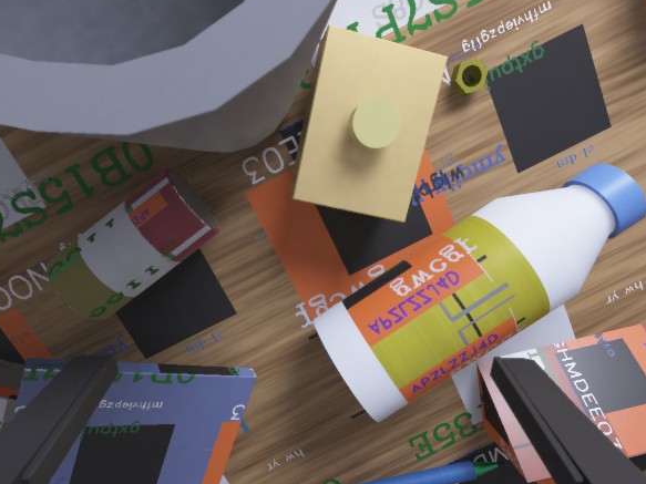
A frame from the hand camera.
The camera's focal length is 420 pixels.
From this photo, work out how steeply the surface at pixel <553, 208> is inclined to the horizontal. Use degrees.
55

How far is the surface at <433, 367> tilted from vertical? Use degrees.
76

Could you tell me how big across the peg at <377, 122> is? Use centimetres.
1.8

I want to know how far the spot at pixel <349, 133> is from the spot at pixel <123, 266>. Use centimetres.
10.0

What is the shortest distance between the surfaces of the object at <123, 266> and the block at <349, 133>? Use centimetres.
3.3

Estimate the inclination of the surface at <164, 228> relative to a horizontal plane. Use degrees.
7

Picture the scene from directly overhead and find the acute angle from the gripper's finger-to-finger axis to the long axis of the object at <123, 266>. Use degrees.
37

